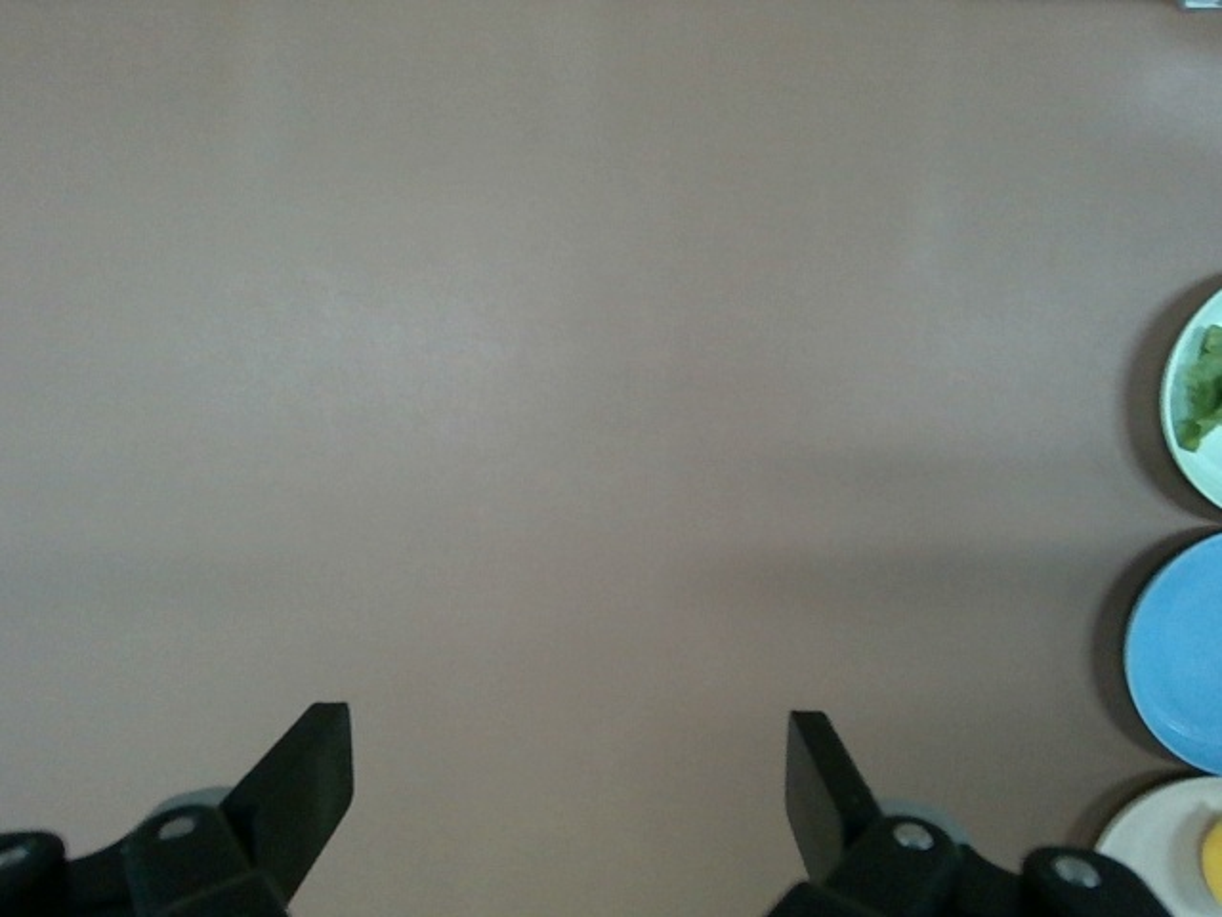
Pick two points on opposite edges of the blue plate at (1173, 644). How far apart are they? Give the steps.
True span: about 15.3 cm
Edges: (1173, 558), (1173, 751)
Span in the image = 751 - 558 = 193 px
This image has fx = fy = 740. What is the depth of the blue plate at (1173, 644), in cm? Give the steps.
Depth = focal length * true span / span in the image = 740 * 15.3 / 193 = 58.7 cm
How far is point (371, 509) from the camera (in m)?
0.587
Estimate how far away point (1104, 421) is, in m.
0.572
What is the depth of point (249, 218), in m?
0.571
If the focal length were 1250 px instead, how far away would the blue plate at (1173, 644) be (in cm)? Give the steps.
Depth = focal length * true span / span in the image = 1250 * 15.3 / 193 = 99.1 cm
